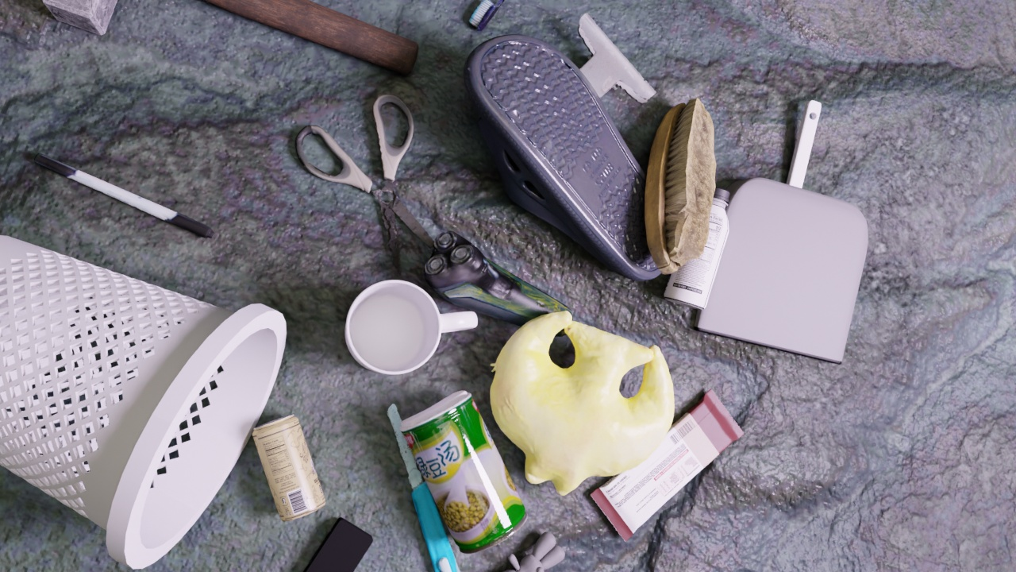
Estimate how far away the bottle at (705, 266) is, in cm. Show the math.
Edge pixels: (721, 188), (683, 304)
Real span across the view ~ 11.6 cm
Apparent span = sqrt((721 - 683)**2 + (304 - 188)**2) = 122 px
Focal length ~ 730 px
Distance from the camera = focal length * real span / apparent span = 730 * 11.6 / 122 = 69.4 cm
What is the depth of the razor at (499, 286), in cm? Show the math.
Edge pixels: (443, 232), (562, 311)
Real span across the view ~ 12.7 cm
Apparent span = sqrt((562 - 443)**2 + (311 - 232)**2) = 143 px
Distance from the camera = focal length * real span / apparent span = 730 * 12.7 / 143 = 64.8 cm
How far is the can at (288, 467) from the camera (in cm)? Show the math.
Edge pixels: (273, 420), (306, 515)
Real span across the view ~ 8.3 cm
Apparent span = sqrt((306 - 273)**2 + (515 - 420)**2) = 101 px
Distance from the camera = focal length * real span / apparent span = 730 * 8.3 / 101 = 60.0 cm
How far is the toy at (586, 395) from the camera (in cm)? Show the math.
Edge pixels: (489, 402), (674, 402)
Real span across the view ~ 16.4 cm
Apparent span = 674 - 489 = 185 px
Distance from the camera = focal length * real span / apparent span = 730 * 16.4 / 185 = 64.7 cm
